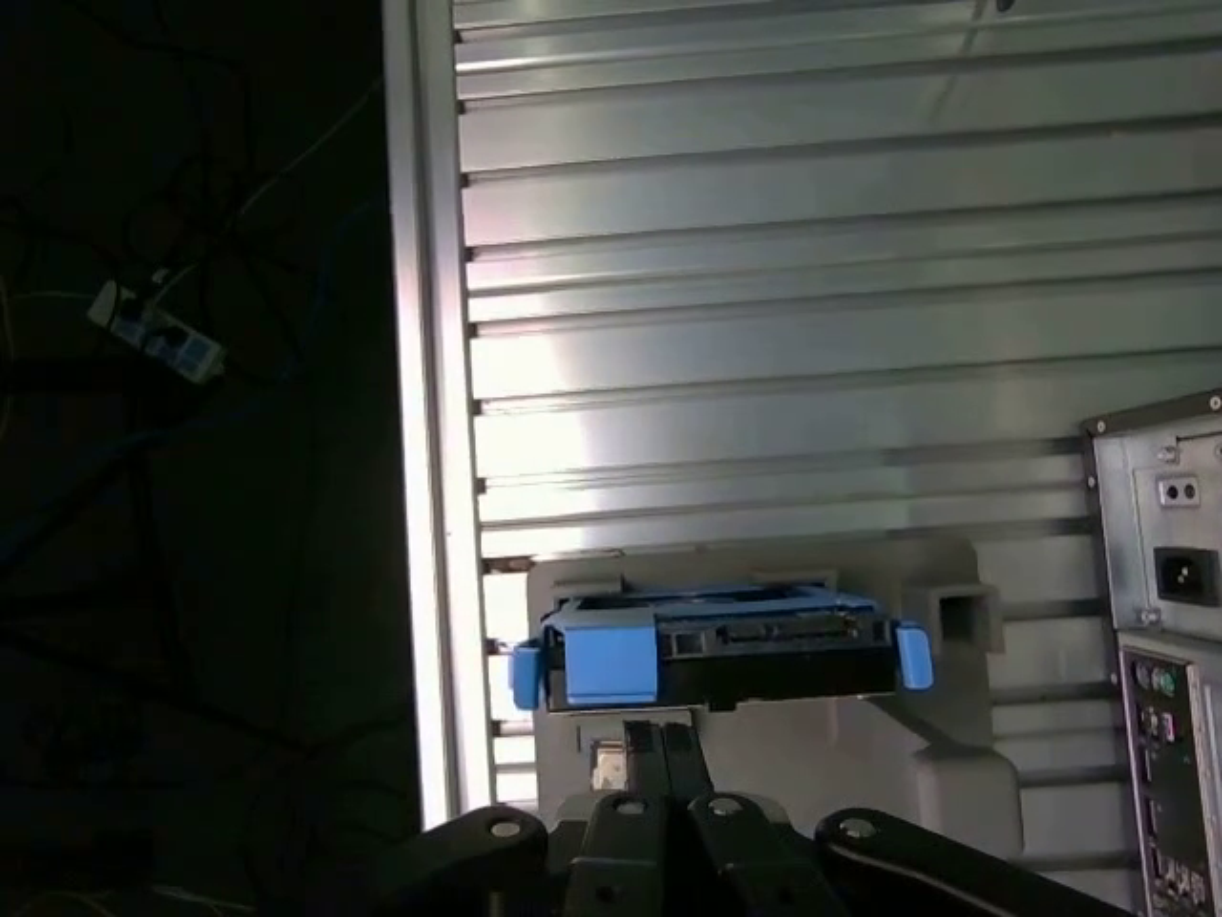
(1) Judging from the image, how far is the power strip at (155,331) from the computer case at (1154,610)? Tell me briefly.
Solution: approx 1366 millimetres
(2) How wide do my fingers need to spread to hold the power strip? Tell me briefly.
Solution: That'd be about 78 millimetres.
(3) Can you estimate how long the power strip is? Tell me briefly.
Solution: Somewhere around 250 millimetres.
(4) I want to know how far the pale grey holder is from the camera. Tell me briefly.
Solution: Depth: 239 millimetres.
